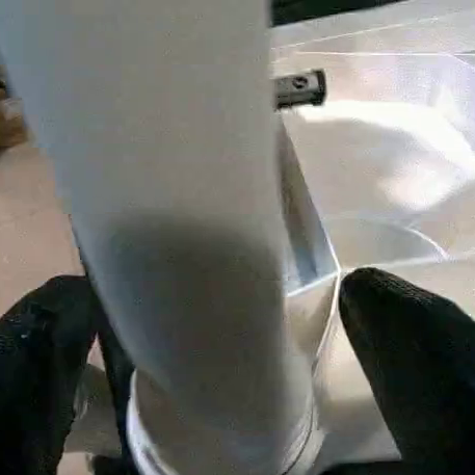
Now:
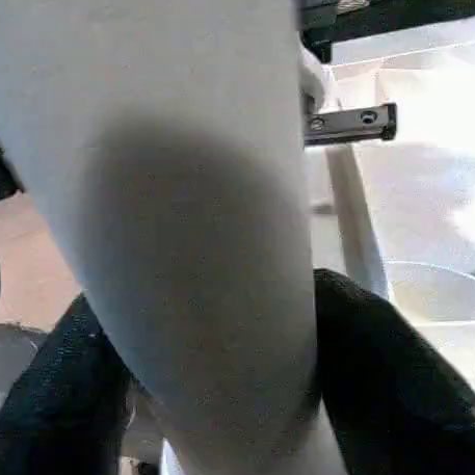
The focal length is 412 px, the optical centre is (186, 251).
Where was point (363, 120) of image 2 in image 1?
[295, 86]
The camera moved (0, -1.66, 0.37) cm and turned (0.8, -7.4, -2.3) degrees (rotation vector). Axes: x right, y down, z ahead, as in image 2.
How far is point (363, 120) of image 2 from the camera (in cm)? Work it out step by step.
Match in image 1: (295, 86)
Lens distortion: small
Corrected for the turn = (295, 86) rotated by (-0.8, 7.4, 2.3) degrees = (360, 91)
Parallax in y = 91 - 120 = -29 px
Pixels from centre = 91 - 251 = -160 px
Depth = (focal length × move down - pixels from centre × move ahead) / parallax = (412 × (-1.66) - (-160) × 0.37) / (-29) = (-683.92 - (-59.2)) / (-29) = -624.72 / (-29) = 21.5 cm
